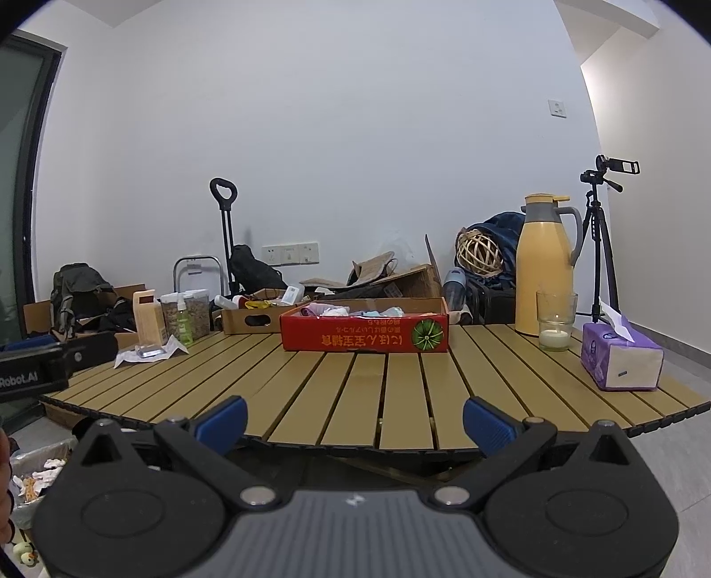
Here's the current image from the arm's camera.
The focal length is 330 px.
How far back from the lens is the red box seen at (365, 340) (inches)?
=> The distance from the camera to the red box seen at (365, 340) is 24.0 in.
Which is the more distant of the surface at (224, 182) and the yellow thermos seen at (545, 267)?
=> Of the pair the surface at (224, 182) and the yellow thermos seen at (545, 267), the one farther out is the surface at (224, 182).
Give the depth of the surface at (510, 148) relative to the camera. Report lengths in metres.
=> In this image, the depth of the surface at (510, 148) is roughly 1.176 m.
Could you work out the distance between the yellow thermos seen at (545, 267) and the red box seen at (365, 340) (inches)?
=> distance from the yellow thermos seen at (545, 267) to the red box seen at (365, 340) is roughly 15.8 in
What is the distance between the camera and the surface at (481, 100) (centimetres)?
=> The distance from the camera to the surface at (481, 100) is 114.4 cm.
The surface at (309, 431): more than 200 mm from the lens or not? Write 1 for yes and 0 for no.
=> 1
